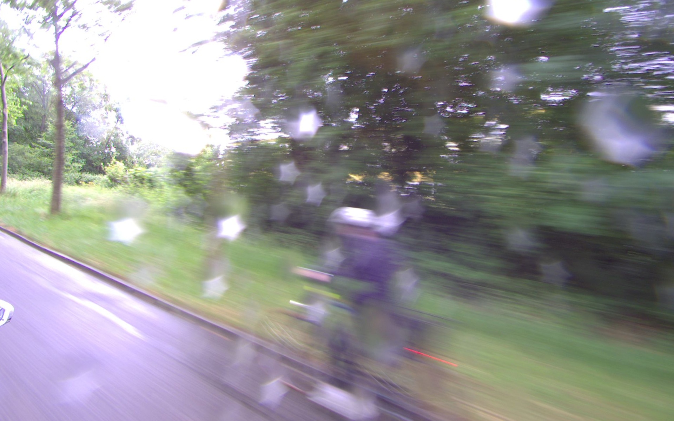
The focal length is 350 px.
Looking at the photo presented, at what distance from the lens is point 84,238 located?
9327 mm

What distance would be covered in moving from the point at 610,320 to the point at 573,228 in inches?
131

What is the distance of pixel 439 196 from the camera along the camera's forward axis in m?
8.34

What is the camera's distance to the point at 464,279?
7.37 metres

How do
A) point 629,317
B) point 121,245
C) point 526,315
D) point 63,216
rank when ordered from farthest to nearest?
point 63,216 → point 121,245 → point 629,317 → point 526,315

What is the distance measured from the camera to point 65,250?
7.86 metres

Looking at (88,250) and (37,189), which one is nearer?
(88,250)

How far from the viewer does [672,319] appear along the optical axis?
6.21 meters

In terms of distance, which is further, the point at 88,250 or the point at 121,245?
the point at 121,245

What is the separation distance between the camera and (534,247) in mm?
7605

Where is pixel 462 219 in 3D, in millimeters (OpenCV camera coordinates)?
(3095, -4, 8629)

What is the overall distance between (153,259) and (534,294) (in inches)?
333

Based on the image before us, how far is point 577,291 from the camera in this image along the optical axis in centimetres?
700

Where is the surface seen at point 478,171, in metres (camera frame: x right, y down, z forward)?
(3.27, -1.08, 8.08)

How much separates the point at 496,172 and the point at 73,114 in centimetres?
4778

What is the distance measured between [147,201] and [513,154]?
52.3ft

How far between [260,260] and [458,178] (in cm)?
491

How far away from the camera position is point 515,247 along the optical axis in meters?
7.83

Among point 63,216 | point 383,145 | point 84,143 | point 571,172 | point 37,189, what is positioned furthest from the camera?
point 84,143

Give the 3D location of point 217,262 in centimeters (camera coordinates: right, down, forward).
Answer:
(-243, 82, 696)

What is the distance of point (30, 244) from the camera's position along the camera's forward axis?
8753 millimetres

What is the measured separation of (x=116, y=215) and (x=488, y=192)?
44.2 feet
